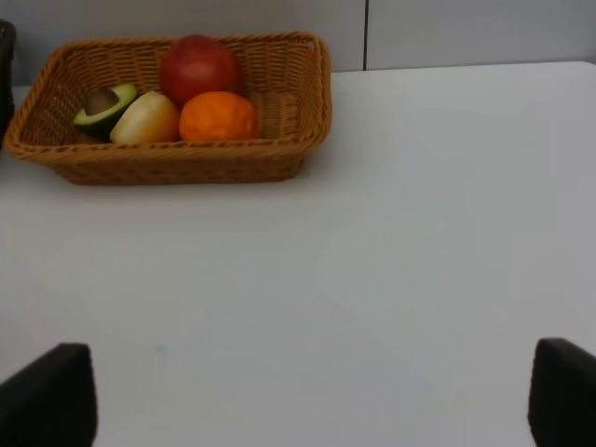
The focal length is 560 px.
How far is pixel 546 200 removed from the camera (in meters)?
0.50

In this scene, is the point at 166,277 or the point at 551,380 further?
the point at 166,277

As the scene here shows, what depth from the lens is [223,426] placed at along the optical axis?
0.37 m

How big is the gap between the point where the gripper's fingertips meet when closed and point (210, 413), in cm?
28.2

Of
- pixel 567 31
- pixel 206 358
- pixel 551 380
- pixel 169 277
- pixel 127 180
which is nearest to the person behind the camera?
pixel 551 380

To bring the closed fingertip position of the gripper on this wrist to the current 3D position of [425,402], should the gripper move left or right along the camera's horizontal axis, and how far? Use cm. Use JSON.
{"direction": "right", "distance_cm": 8.1}

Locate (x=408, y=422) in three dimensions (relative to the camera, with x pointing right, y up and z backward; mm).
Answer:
(73, -126, -366)

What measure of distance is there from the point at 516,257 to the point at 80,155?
14.40 inches

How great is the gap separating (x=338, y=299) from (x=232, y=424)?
4.85 inches

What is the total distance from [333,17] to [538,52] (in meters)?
0.24

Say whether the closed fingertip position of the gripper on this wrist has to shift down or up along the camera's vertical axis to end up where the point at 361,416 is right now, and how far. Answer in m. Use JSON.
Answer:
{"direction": "down", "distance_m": 0.093}

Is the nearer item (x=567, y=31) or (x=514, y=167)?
(x=514, y=167)

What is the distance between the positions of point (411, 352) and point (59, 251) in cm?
30.8

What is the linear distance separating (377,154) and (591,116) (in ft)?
0.73

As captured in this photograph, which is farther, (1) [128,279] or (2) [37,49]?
(2) [37,49]

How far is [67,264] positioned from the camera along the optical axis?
479 millimetres

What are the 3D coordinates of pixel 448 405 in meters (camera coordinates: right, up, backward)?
(0.100, -0.117, -0.372)

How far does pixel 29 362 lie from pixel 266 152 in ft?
0.79

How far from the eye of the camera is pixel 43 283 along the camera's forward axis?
0.47 m

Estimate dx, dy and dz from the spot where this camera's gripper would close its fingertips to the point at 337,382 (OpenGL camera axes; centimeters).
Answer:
(2.4, -7.6, -26.8)

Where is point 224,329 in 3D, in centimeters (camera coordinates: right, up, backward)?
(-5.4, -7.6, -42.4)

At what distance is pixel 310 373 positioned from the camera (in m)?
0.39

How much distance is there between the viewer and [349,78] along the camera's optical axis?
0.66 metres

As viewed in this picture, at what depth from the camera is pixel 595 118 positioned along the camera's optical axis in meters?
0.57

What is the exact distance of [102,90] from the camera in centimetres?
55.8

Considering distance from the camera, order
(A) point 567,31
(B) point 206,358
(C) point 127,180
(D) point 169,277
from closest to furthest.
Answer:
(B) point 206,358, (D) point 169,277, (C) point 127,180, (A) point 567,31

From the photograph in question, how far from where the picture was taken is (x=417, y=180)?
52.7 cm
